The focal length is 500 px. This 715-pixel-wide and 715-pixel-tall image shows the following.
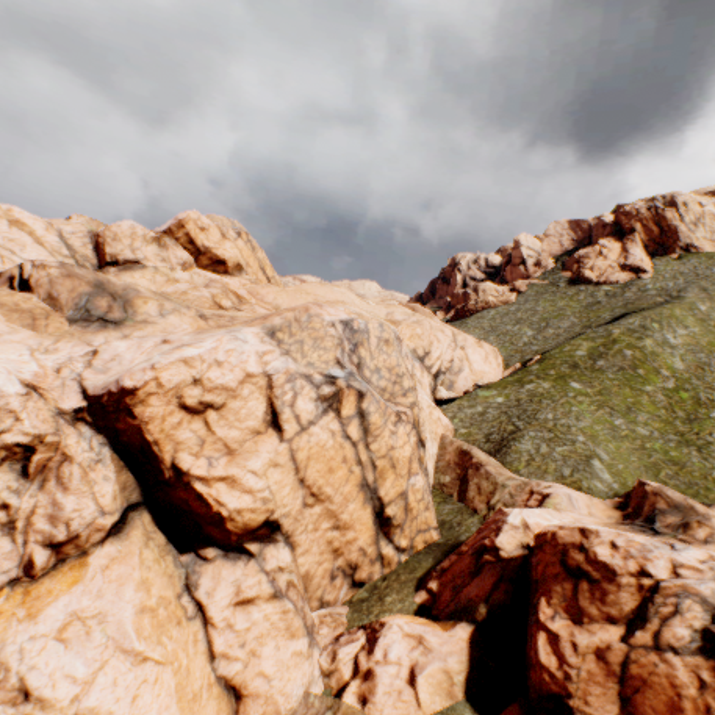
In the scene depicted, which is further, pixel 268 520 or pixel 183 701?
pixel 268 520

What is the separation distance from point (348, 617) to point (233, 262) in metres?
34.7

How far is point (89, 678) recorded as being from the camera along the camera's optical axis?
15.9 meters

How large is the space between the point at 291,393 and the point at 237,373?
278cm

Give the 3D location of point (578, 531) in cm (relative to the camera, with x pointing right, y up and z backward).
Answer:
(923, -731, -2011)

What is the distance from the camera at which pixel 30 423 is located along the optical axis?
20.3 metres

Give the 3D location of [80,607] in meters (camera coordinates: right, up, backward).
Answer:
(-10.06, -9.15, -17.57)

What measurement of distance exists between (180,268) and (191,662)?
1311 inches

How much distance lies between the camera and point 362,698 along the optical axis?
62.5 feet

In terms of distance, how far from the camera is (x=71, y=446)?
20941mm

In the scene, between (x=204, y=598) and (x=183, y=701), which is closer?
(x=183, y=701)

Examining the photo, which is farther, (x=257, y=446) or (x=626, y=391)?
(x=626, y=391)

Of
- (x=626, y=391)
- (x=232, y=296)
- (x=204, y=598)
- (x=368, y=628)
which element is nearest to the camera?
(x=204, y=598)

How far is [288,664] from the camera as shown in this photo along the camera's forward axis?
64.8ft

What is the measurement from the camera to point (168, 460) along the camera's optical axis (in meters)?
21.3

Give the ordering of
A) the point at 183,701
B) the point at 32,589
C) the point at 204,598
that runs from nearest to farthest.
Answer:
the point at 183,701
the point at 32,589
the point at 204,598

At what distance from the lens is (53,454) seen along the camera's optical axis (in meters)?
20.2

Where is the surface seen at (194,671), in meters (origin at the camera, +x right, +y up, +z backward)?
(-6.34, -12.29, -18.49)

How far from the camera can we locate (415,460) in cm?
2980

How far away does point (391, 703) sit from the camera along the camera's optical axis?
1847 cm

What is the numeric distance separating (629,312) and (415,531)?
166 feet

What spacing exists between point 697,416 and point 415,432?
93.2 ft

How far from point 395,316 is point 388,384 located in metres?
17.7
